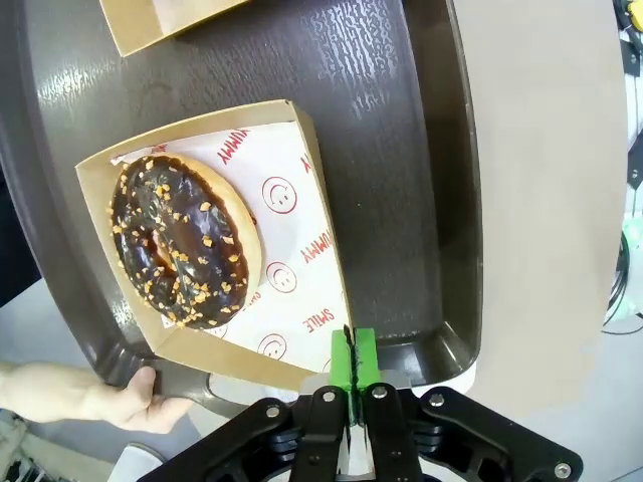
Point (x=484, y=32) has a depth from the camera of 32.7cm.
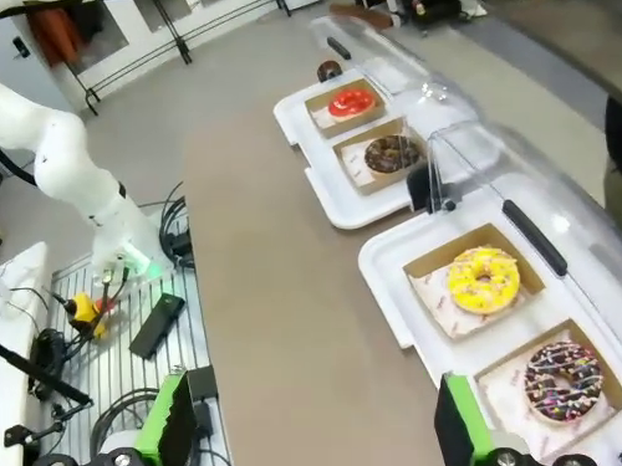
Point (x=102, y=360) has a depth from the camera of 89.2cm.
